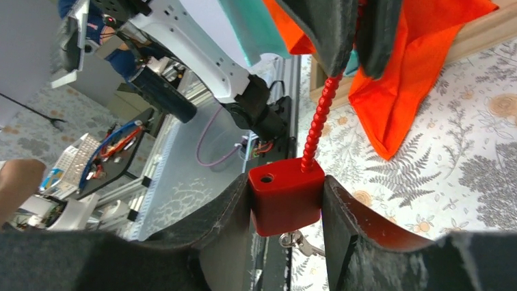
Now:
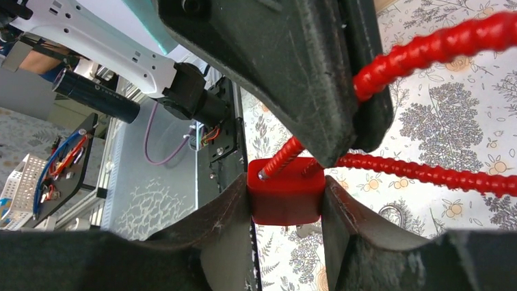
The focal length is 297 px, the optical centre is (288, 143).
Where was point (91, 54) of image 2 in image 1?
[183, 53]
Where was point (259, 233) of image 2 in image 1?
[296, 251]
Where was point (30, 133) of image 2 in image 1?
[89, 116]
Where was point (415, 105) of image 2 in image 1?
[479, 157]
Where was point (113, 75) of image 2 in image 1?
[176, 77]
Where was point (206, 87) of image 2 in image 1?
[268, 103]
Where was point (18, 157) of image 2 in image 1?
[74, 135]
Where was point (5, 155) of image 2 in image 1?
[65, 131]
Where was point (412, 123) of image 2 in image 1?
[474, 174]
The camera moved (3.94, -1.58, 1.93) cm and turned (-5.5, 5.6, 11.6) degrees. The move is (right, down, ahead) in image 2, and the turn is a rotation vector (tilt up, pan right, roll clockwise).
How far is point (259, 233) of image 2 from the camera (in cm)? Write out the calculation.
In image 1: (296, 251)
Lens distortion: small
Without the rotation = (296, 251) rotated by (5.5, -5.6, -11.6) degrees = (285, 219)
Parallax in x = 285 − 259 = 26 px
Pixels from centre = 285 − 288 = -3 px
Depth = (focal length × move right − pixels from centre × move ahead) ÷ parallax = (297 × 3.94 − (-3) × 1.93) ÷ 26 = (1170.18 − (-5.79)) ÷ 26 = 1175.97 ÷ 26 = 45.2 cm
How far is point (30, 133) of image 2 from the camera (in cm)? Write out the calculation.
In image 1: (89, 116)
Lens distortion: small
Without the rotation = (89, 116) rotated by (5.5, -5.6, -11.6) degrees = (38, 131)
Parallax in x = 38 − 30 = 8 px, too small to triangulate
Estimated depth ≈ 191.3 cm
